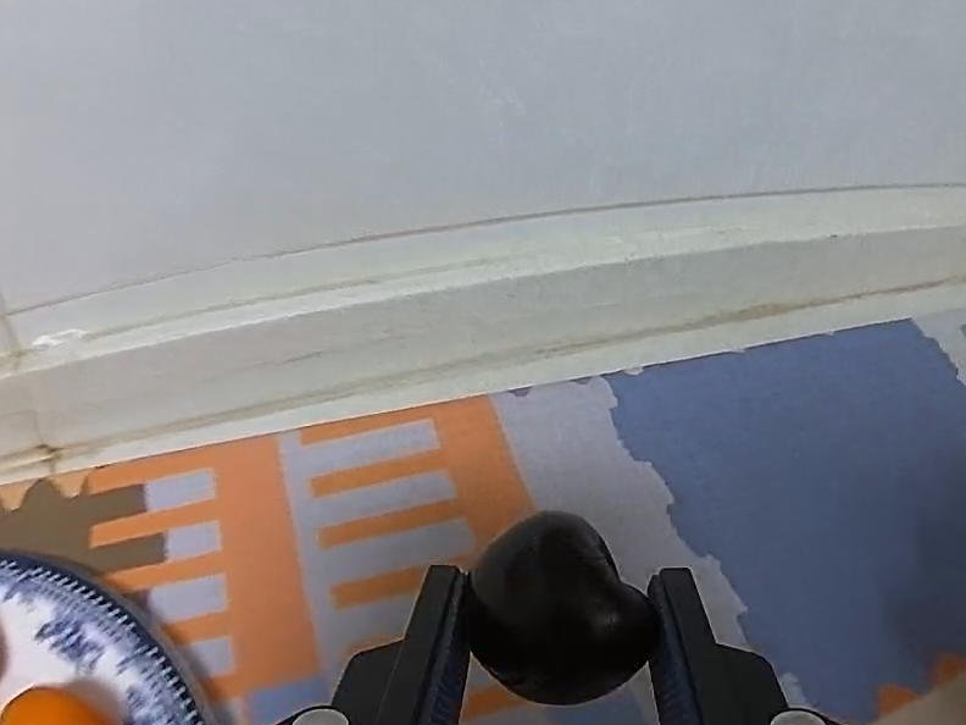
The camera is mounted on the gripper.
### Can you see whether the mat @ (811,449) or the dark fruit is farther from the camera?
mat

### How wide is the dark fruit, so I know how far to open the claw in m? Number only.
0.025

